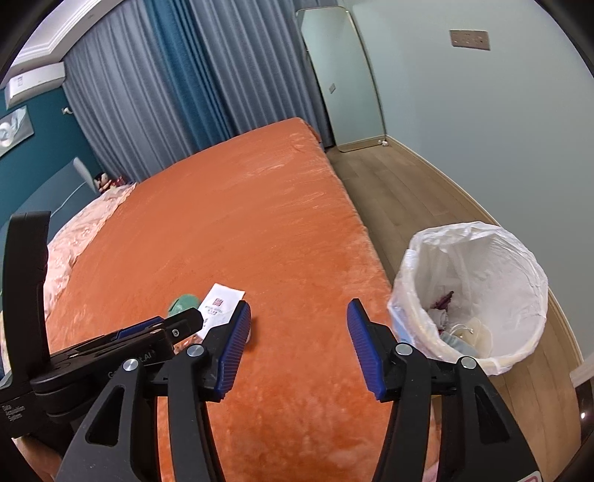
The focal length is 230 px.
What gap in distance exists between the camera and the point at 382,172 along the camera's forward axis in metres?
1.51

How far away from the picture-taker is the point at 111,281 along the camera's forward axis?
0.59m

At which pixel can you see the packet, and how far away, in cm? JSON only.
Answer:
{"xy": [222, 303], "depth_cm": 37.8}

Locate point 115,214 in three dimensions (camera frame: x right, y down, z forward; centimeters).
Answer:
(-124.6, -24.1, 119.6)

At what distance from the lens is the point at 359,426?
19.6 cm

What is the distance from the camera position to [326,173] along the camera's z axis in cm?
65.7

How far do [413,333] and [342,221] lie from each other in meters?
0.28

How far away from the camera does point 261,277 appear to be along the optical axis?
411 millimetres

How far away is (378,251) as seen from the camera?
40.17 inches

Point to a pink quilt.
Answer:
(85, 222)

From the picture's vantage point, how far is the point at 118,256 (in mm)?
704

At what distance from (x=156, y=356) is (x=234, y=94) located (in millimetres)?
2057

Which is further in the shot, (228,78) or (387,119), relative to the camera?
(387,119)

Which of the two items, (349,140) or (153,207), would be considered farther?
(349,140)

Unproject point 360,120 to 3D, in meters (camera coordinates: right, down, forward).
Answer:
(0.574, -1.182, 1.826)

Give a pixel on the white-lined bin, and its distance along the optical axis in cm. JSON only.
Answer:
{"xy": [482, 292], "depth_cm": 34.7}

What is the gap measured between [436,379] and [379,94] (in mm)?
2200

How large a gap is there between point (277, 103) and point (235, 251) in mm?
1730

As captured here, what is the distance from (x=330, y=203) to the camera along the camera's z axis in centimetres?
52.5

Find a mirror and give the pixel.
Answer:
(342,74)
